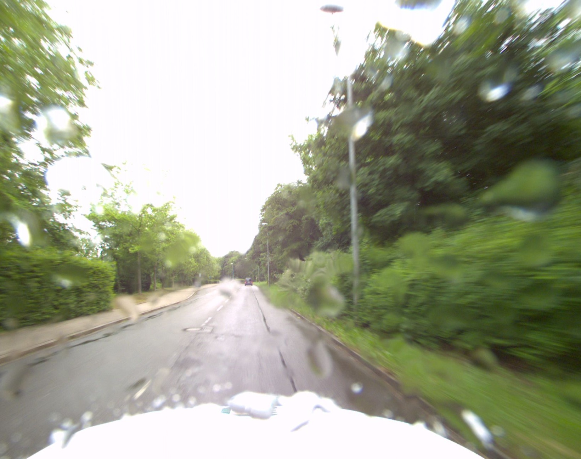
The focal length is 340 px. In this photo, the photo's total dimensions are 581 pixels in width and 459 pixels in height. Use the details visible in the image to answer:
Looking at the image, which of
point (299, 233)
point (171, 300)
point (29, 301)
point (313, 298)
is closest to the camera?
point (29, 301)

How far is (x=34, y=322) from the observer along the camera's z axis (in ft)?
33.3

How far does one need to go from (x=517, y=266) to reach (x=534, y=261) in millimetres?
167

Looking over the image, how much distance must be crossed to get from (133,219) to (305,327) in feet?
72.1

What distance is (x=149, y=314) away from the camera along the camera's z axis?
15112 millimetres

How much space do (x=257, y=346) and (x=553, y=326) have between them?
202 inches

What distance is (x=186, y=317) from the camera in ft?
44.5

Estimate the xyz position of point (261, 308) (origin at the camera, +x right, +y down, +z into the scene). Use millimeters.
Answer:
(-1606, 4039, 17468)

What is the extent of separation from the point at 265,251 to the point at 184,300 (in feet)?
98.2

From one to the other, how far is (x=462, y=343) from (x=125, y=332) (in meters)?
8.81

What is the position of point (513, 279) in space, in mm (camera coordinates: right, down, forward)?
(2575, 610, 4408)

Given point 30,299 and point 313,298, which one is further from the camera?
point 313,298

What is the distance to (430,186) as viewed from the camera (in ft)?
42.5

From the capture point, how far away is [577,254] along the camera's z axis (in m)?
4.15

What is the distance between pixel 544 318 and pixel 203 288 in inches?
2392

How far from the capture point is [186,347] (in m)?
7.20

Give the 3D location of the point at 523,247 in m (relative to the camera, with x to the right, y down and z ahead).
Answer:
(2.90, 0.26, 4.82)

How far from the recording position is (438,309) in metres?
5.61

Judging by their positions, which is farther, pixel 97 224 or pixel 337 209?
pixel 97 224

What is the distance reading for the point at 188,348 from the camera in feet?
23.3

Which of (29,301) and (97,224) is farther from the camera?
(97,224)

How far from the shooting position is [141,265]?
1183 inches

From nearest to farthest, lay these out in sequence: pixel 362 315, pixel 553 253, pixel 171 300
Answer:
pixel 553 253, pixel 362 315, pixel 171 300
